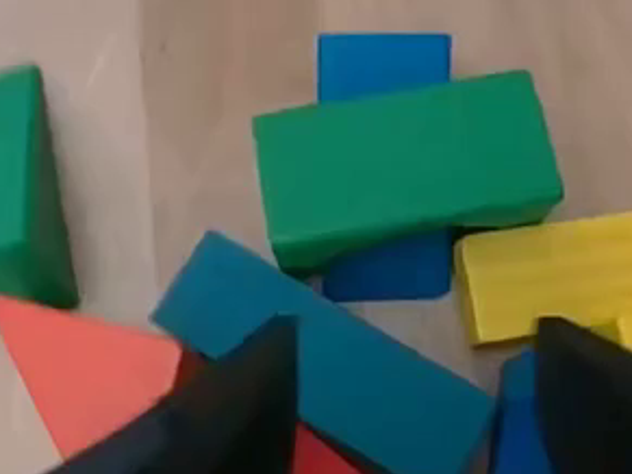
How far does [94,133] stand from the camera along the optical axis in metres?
0.177

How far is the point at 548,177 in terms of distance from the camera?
13.9 cm

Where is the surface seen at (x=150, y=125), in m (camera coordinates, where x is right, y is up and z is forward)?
(-0.041, 0.028, 0.177)

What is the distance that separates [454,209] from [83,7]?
115mm

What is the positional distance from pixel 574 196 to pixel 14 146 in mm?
131

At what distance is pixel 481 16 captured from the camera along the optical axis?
0.182m

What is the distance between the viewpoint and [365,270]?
0.156 meters

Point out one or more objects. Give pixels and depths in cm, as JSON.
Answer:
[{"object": "teal-blue block", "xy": [329, 368], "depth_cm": 14.5}, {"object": "green block", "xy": [407, 166], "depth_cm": 14.0}, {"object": "yellow block", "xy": [630, 264], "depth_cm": 14.7}]

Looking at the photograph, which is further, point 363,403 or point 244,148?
point 244,148

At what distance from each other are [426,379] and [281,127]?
60mm

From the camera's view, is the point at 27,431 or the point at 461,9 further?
the point at 461,9

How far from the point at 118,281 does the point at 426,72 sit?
0.278ft

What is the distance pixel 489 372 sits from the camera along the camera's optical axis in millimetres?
156

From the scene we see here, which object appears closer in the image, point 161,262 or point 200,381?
point 200,381

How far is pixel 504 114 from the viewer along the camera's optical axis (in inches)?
5.62

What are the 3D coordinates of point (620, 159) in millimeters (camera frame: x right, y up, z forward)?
(75, 19, 169)

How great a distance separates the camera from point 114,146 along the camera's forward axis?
0.176 m

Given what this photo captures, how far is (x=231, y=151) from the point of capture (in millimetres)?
174
